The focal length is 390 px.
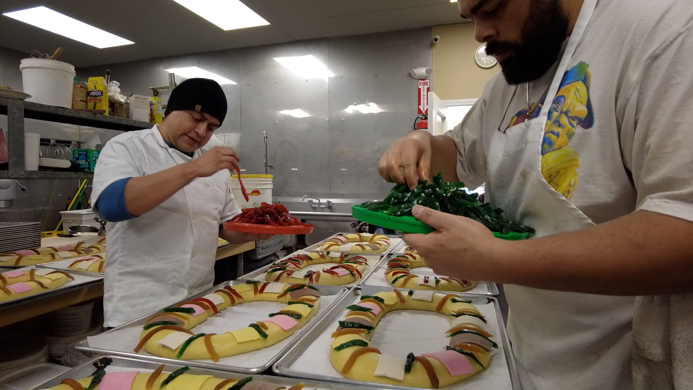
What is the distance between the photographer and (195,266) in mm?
2090

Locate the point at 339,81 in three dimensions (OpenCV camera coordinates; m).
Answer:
(-0.10, -1.72, 5.88)

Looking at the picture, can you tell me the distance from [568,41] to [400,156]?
59cm

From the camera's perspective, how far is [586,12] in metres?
1.00

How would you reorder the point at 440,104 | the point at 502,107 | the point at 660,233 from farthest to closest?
the point at 440,104, the point at 502,107, the point at 660,233

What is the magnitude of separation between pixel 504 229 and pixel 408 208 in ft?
0.87

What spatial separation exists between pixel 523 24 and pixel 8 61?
773 centimetres

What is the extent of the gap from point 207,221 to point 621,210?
192 centimetres

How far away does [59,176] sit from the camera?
90.5 inches

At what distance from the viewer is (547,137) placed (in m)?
1.03

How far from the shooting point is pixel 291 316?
1.63 metres

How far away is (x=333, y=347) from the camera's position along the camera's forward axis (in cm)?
136

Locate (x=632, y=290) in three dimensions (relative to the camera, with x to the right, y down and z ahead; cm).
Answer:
(56, 19, 76)

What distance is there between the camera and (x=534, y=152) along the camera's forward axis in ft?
3.47

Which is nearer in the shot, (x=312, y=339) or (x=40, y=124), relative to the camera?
(x=312, y=339)

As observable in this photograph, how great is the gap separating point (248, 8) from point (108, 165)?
12.3 ft

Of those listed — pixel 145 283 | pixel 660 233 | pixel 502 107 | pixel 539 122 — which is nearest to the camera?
pixel 660 233

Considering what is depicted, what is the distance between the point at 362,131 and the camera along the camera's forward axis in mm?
5789

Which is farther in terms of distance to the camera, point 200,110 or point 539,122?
point 200,110

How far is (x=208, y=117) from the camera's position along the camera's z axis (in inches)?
83.2

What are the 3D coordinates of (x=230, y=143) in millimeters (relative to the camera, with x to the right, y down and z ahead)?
(-1964, -874, 6559)

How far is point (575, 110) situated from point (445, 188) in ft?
1.36
